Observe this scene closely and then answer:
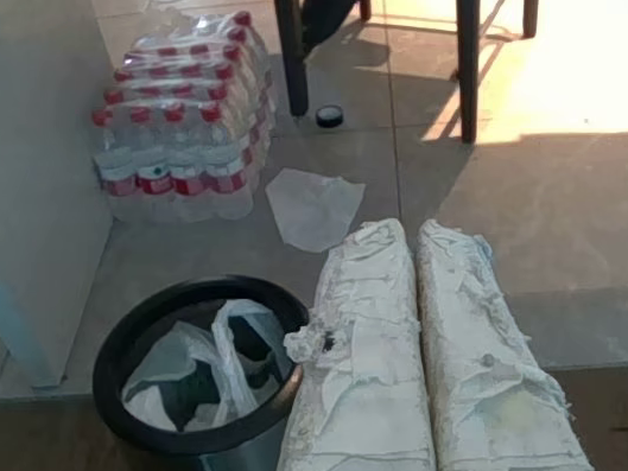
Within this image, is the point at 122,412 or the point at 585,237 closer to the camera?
the point at 122,412

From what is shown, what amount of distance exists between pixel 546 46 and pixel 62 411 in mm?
1257

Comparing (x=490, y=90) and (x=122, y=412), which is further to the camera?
(x=490, y=90)

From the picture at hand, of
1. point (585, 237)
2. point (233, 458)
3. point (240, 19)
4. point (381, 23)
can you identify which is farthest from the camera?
point (381, 23)

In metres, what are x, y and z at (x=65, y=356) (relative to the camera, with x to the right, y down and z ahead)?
(-0.371, 0.183, 1.156)

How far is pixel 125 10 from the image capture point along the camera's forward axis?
2127 mm

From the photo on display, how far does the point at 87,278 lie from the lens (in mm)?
1257

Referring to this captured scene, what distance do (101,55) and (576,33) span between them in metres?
1.030

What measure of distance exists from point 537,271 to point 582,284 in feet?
0.234

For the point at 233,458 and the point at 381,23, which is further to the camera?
the point at 381,23

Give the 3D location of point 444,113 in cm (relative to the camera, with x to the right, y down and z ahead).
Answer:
(26.4, -24.4, 155.6)

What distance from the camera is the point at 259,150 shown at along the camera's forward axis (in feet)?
4.721

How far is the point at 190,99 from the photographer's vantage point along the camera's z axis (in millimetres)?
1295

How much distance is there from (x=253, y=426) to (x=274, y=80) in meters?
1.176

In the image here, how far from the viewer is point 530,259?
121.7 cm

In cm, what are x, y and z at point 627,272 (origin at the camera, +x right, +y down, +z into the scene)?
(48.6, 5.7, 116.8)

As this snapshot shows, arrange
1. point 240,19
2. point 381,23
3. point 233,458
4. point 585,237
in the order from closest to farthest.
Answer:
point 233,458 → point 585,237 → point 240,19 → point 381,23

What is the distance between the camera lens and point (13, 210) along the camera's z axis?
105.5 centimetres

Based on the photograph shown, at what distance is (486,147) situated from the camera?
57.24 inches

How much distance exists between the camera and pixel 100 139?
1302mm

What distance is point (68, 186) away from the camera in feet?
4.048

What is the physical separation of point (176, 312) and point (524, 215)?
0.724 m

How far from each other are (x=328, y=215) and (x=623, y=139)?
0.575 meters
